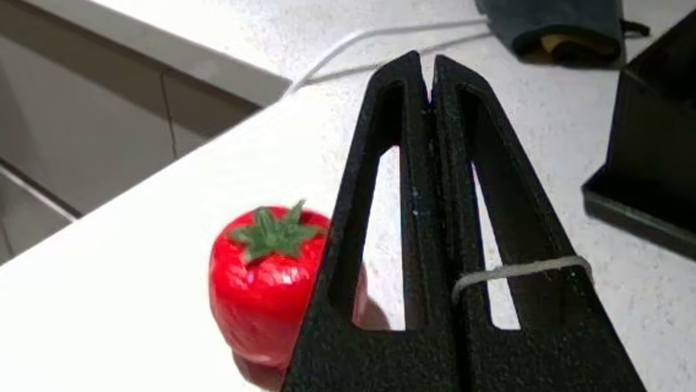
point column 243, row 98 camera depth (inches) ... 27.6
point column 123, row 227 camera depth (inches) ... 19.4
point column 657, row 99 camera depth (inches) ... 16.7
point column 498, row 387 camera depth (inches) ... 3.0
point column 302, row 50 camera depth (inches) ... 25.9
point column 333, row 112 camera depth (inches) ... 23.0
